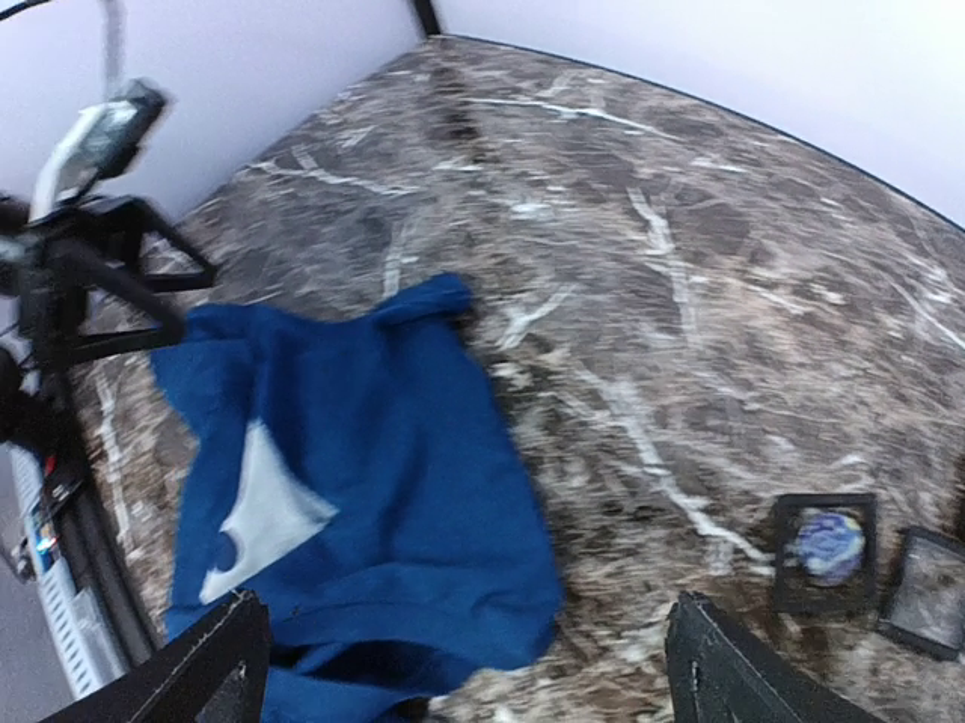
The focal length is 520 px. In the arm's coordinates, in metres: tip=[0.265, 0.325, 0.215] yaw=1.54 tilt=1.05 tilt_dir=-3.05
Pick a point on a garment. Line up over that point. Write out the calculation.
Garment: at (359, 478)
Going straight down, the gripper lands at: (540, 648)
Gap right in the picture ≈ -0.108 m
Gap up in the picture ≈ 0.105 m
Picture right, in the arm's axes = (cos(yaw), sin(yaw)) = (cos(1.54), sin(1.54)) = (0.031, 1.000)
Picture up, in the arm's axes = (-sin(yaw), cos(yaw)) = (-1.000, 0.031)
Move = gap right · picture right + gap up · picture up = -0.108 · (0.031, 1.000) + 0.105 · (-1.000, 0.031) = (-0.108, -0.105) m
New position = tip + move = (0.265, 0.325) + (-0.108, -0.105) = (0.157, 0.220) m
Length of the move = √((-0.108)² + (-0.105)²) = 0.151 m
Lined up before moving (within 0.02 m)? 0.151 ≥ 0.02, so no
